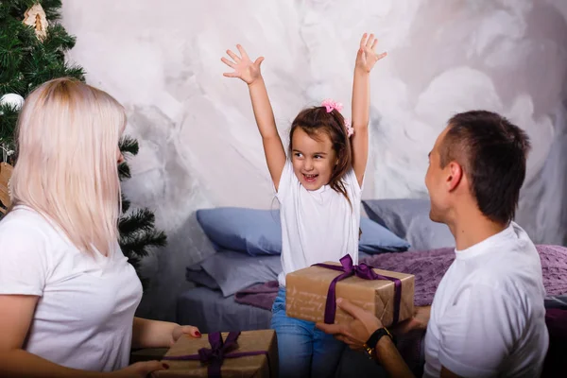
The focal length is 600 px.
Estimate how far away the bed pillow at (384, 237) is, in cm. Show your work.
Edge pixels: (360, 220), (410, 246)
True size ≈ 30.4 cm
Size in the image = √((410 − 360)² + (246 − 220)²) = 56 px
Distance from the camera = focal length × true size / size in the image = 600 × 30.4 / 56 = 325.7 cm
